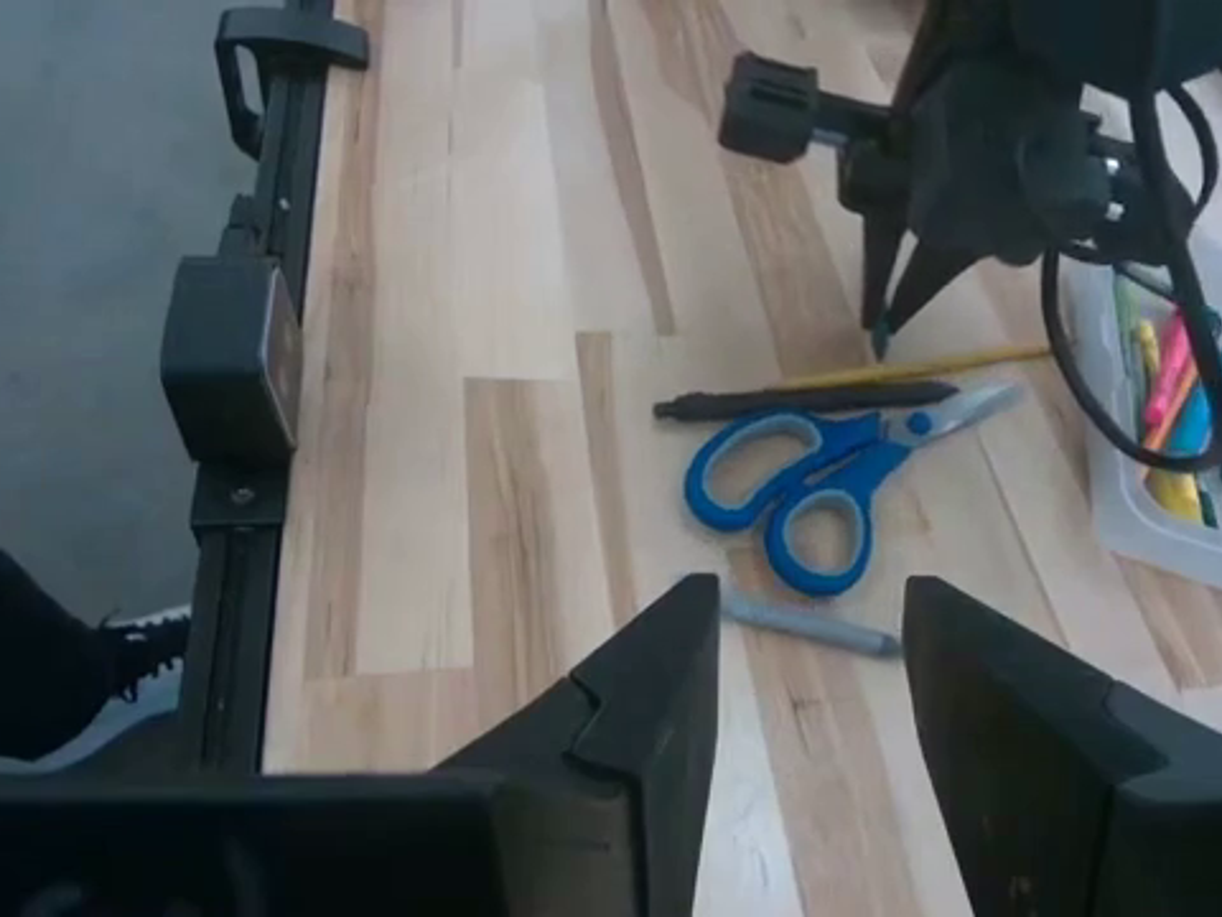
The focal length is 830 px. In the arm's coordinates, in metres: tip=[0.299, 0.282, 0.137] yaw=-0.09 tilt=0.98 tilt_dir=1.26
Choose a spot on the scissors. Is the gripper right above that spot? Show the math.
Scissors: pixel (866, 444)
Spot straight below the gripper: (603, 820)
Gap right in the image ≈ 0.095 m
Gap up in the image ≈ 0.149 m
Image right, in the arm's axes = (cos(yaw), sin(yaw)) = (cos(-0.09), sin(-0.09)) = (0.996, -0.090)
Image up, in the arm's axes = (-sin(yaw), cos(yaw)) = (0.090, 0.996)
Move = gap right · image right + gap up · image up = 0.095 · (0.996, -0.090) + 0.149 · (0.090, 0.996) = (0.108, 0.140) m
New position = tip + move = (0.299, 0.282) + (0.108, 0.140) = (0.407, 0.422) m
Length of the move = √(0.108² + 0.140²) = 0.177 m
Lined up (within 0.02 m)? 0.177 ≥ 0.02, so no
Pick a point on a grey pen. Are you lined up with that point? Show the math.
Grey pen: pixel (747, 610)
Spot straight below the gripper: (603, 820)
Gap right in the image ≈ 0.045 m
Gap up in the image ≈ 0.071 m
Image right, in the arm's axes = (cos(yaw), sin(yaw)) = (cos(-0.09), sin(-0.09)) = (0.996, -0.090)
Image up, in the arm's axes = (-sin(yaw), cos(yaw)) = (0.090, 0.996)
Move = gap right · image right + gap up · image up = 0.045 · (0.996, -0.090) + 0.071 · (0.090, 0.996) = (0.051, 0.067) m
New position = tip + move = (0.299, 0.282) + (0.051, 0.067) = (0.350, 0.349) m
Length of the move = √(0.051² + 0.067²) = 0.084 m
Lined up (within 0.02 m)? 0.084 ≥ 0.02, so no
